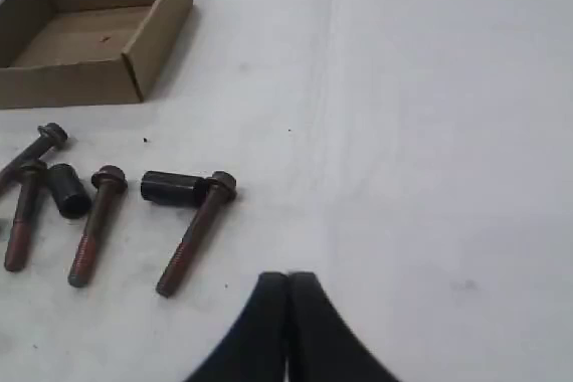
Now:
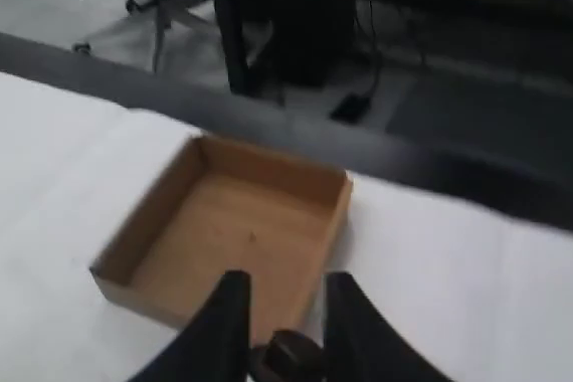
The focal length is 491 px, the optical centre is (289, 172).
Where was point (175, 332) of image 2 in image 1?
[40, 113]
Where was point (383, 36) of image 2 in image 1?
out of view
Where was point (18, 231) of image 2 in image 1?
out of view
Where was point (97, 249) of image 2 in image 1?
out of view
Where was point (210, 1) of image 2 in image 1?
out of view
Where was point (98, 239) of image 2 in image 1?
out of view
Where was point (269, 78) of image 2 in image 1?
hidden
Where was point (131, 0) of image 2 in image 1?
hidden
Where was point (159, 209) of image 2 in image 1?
[4, 33]
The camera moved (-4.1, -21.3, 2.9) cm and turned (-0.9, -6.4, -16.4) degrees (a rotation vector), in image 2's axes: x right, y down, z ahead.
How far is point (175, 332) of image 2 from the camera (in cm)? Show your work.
Match in image 1: (40, 113)
Lens distortion: small
Without the rotation = (40, 113) rotated by (0.9, 6.4, 16.4) degrees = (130, 51)
Disparity in y = 51 - 332 = -281 px
Pixels from centre = 51 - 172 = -121 px
Depth = (focal length * move down - pixels from centre * move ahead) / disparity = (491 * (-21.3) - (-121) * 2.9) / (-281) = (-10458.3 - (-350.9)) / (-281) = -10107.4 / (-281) = 36.0 cm
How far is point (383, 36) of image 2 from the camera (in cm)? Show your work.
Match in image 1: out of view, so can't triangulate
Estimated depth: about 192.3 cm
